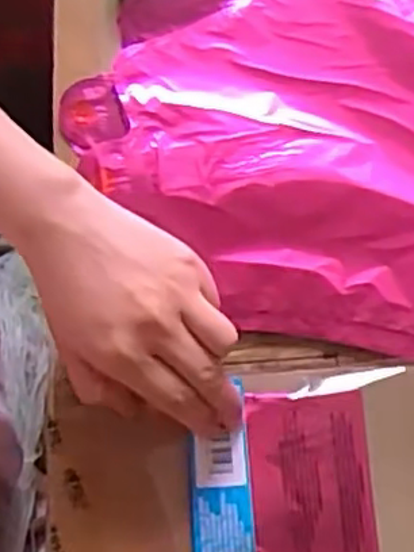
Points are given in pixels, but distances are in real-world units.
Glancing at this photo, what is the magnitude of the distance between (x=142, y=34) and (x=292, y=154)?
118 mm

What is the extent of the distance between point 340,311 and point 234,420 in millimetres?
81

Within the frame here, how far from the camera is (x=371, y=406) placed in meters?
0.443

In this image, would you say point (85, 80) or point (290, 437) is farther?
point (85, 80)

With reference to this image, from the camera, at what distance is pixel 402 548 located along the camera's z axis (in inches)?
16.87

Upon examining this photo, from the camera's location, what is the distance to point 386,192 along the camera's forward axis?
0.465 metres

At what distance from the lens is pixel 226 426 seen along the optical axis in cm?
44.2

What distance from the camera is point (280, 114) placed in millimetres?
480

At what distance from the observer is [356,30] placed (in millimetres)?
496

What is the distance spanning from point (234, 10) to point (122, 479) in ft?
0.930

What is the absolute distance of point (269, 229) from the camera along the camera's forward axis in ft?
1.509

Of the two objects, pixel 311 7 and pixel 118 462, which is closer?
pixel 118 462

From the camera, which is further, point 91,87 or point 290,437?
point 91,87

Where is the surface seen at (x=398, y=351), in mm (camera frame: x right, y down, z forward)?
(103, 40, 448)

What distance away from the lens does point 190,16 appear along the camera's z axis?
495 mm

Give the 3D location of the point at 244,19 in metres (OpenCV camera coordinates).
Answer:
(0.023, -0.158, 0.498)

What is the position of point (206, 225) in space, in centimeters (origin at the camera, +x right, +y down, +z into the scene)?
(0.0, -2.9, 45.9)

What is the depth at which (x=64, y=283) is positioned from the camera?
1.337ft

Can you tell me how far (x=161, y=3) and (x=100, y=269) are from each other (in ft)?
0.613

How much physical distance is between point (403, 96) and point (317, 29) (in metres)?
0.068

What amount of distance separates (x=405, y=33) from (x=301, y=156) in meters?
0.108
